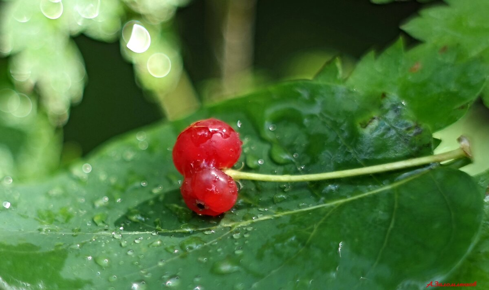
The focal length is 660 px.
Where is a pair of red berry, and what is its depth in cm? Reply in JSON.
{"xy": [208, 165], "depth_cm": 7.1}
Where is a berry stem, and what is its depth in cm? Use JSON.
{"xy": [356, 171], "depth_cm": 7.2}
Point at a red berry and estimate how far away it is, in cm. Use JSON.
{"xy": [206, 146], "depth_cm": 7.1}
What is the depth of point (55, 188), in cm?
7.7
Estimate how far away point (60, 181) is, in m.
0.078
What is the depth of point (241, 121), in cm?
7.9
